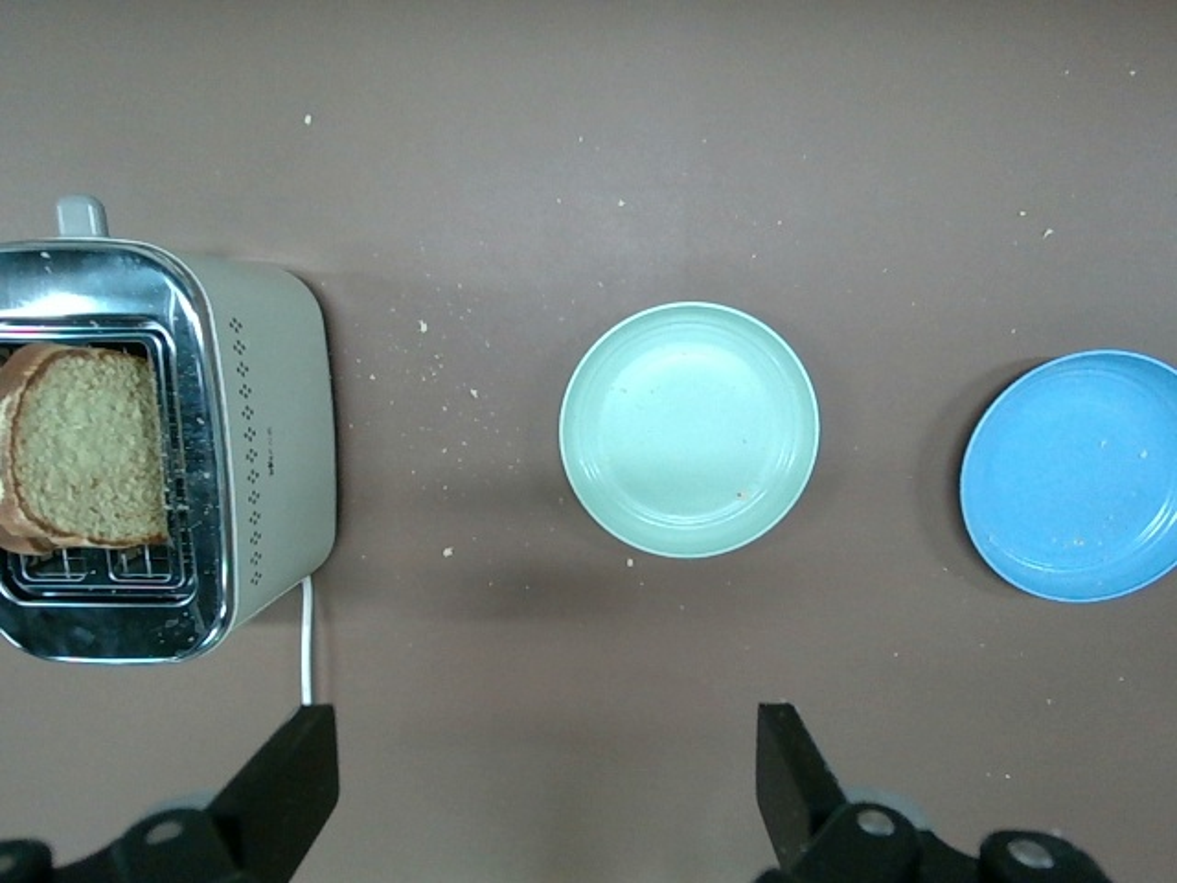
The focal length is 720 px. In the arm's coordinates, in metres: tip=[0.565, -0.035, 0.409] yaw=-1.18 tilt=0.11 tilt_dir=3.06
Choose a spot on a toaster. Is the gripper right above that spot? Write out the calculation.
Toaster: at (230, 335)
Going straight down, the gripper lands at: (608, 431)
Error right in the picture ≈ -0.215 m
Error up in the picture ≈ 0.083 m
Picture right, in the arm's axes = (cos(yaw), sin(yaw)) = (cos(-1.18), sin(-1.18)) = (0.381, -0.925)
Picture up, in the arm's axes = (-sin(yaw), cos(yaw)) = (0.925, 0.381)
Move = error right × picture right + error up × picture up = -0.215 × (0.381, -0.925) + 0.083 × (0.925, 0.381) = (-0.005, 0.230) m
Goal = tip + move = (0.565, -0.035) + (-0.005, 0.230) = (0.560, 0.195) m
Length of the move = √((-0.005)² + 0.230²) = 0.230 m
Lined up (within 0.02 m)? 0.230 ≥ 0.02, so no
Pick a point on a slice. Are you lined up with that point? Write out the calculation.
Slice: at (79, 412)
Going straight down, the gripper lands at: (608, 431)
Error right in the picture ≈ -0.267 m
Error up in the picture ≈ 0.046 m
Picture right, in the arm's axes = (cos(yaw), sin(yaw)) = (cos(-1.18), sin(-1.18)) = (0.381, -0.925)
Picture up, in the arm's axes = (-sin(yaw), cos(yaw)) = (0.925, 0.381)
Move = error right × picture right + error up × picture up = -0.267 × (0.381, -0.925) + 0.046 × (0.925, 0.381) = (-0.059, 0.265) m
Goal = tip + move = (0.565, -0.035) + (-0.059, 0.265) = (0.506, 0.230) m
Length of the move = √((-0.059)² + 0.265²) = 0.271 m
Lined up (within 0.02 m)? 0.271 ≥ 0.02, so no
